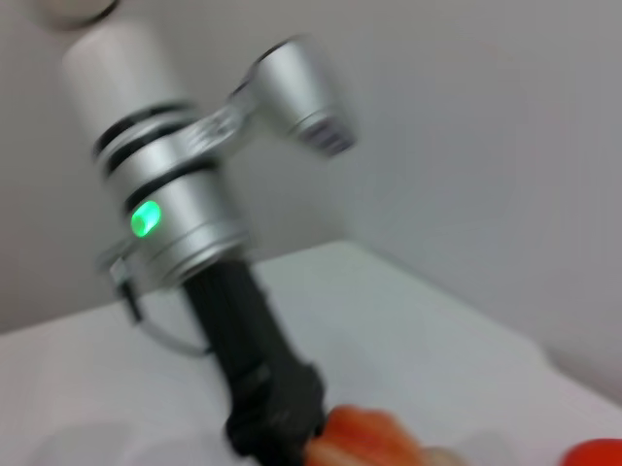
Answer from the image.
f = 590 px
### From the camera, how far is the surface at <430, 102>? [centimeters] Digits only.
65.6

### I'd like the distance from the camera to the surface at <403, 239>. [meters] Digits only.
0.780

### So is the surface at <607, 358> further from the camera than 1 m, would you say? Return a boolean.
false

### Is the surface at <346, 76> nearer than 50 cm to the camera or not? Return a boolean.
false

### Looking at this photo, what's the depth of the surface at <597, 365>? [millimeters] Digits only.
551

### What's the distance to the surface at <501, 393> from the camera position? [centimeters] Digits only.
52.8

